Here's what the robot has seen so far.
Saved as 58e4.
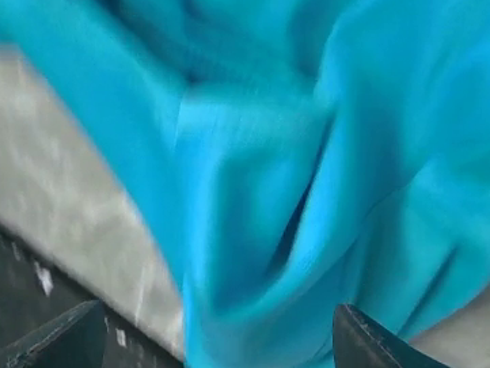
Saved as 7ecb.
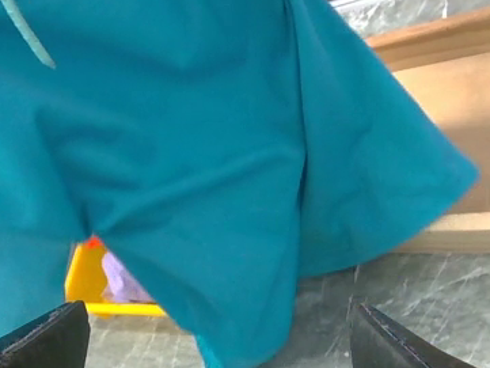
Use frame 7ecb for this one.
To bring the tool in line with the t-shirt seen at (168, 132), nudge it left.
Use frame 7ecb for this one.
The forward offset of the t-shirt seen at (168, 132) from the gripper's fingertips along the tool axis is 21.2 cm.
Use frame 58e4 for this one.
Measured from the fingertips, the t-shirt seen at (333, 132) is 7.2 cm away.
